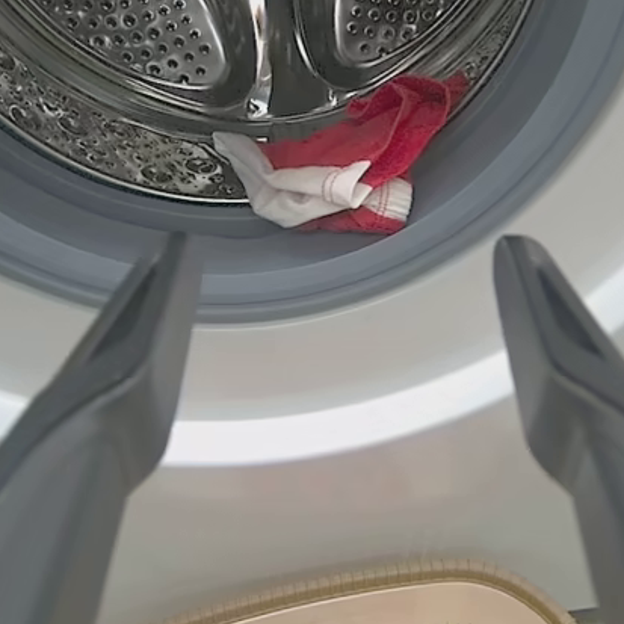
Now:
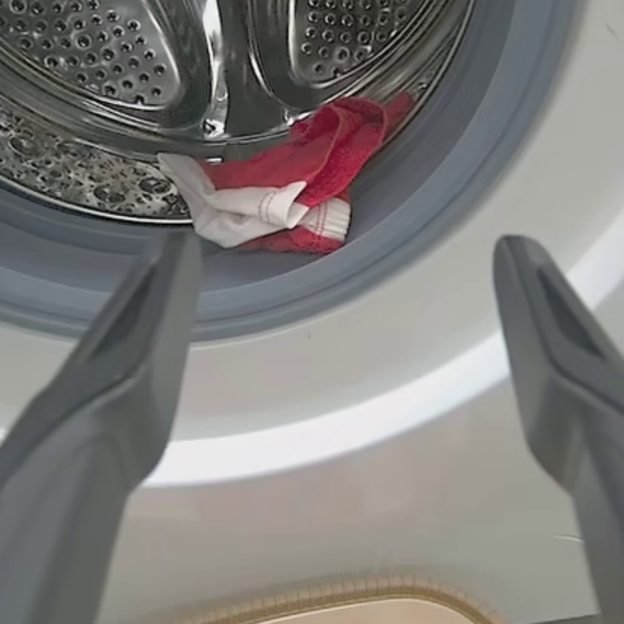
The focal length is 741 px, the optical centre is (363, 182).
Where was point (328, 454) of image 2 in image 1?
[386, 436]
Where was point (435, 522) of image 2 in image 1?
[490, 505]
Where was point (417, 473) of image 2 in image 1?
[475, 457]
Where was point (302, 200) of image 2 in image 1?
[366, 179]
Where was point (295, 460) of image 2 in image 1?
[352, 441]
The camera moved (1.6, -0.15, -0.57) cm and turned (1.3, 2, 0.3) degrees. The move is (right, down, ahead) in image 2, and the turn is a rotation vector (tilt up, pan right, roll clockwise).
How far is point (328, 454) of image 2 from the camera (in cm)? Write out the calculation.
Same point in image 1: (386, 436)
Lens distortion: small
Corrected for the turn = (386, 436) rotated by (-1.3, -2, -0.3) degrees = (362, 455)
Parallax in x = 362 − 328 = 34 px
Pixels from centre = 362 − 363 = -1 px
Depth = (focal length × move right − pixels from centre × move ahead) ÷ parallax = (741 × 1.6 − (-1) × (-0.57)) ÷ 34 = (1185.6 − 0.57) ÷ 34 = 1185.03 ÷ 34 = 34.9 cm
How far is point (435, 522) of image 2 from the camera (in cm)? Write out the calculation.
Same point in image 1: (490, 505)
Lens distortion: small
Corrected for the turn = (490, 505) rotated by (-1.3, -2, -0.3) degrees = (466, 523)
Parallax in x = 466 − 435 = 31 px
Pixels from centre = 466 − 363 = 103 px
Depth = (focal length × move right − pixels from centre × move ahead) ÷ parallax = (741 × 1.6 − 103 × (-0.57)) ÷ 31 = (1185.6 − (-58.71)) ÷ 31 = 1244.31 ÷ 31 = 40.1 cm
